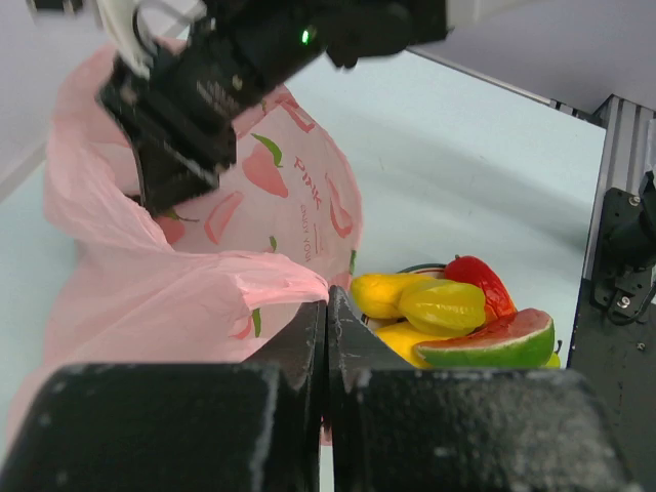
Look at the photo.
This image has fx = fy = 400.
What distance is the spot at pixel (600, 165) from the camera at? 60.9 cm.
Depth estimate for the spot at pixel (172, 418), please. 3.2 cm.
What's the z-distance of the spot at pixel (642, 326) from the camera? 48.7 cm.
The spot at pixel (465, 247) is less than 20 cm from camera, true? No.
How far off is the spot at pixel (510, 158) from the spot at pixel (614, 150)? 17.9 cm.
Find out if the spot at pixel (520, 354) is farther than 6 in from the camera Yes.
